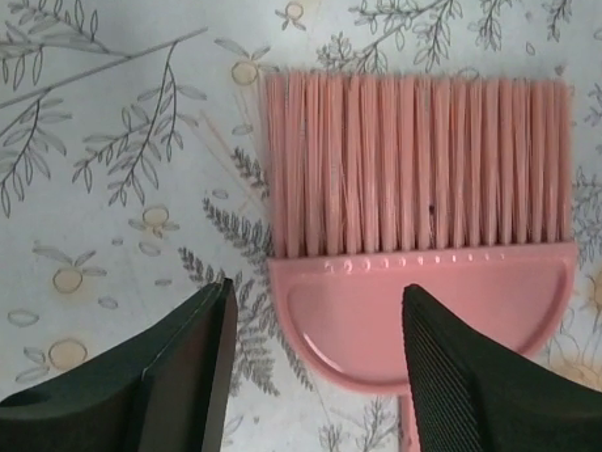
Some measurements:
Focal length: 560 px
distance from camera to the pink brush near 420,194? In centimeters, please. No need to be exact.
About 20 centimeters.
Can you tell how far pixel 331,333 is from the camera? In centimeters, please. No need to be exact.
About 20 centimeters.
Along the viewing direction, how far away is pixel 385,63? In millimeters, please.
About 201 millimeters.
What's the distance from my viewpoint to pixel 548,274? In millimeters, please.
About 217 millimeters.
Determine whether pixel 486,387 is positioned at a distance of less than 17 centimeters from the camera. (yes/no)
Yes.
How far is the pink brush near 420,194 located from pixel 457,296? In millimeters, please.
About 42 millimeters.
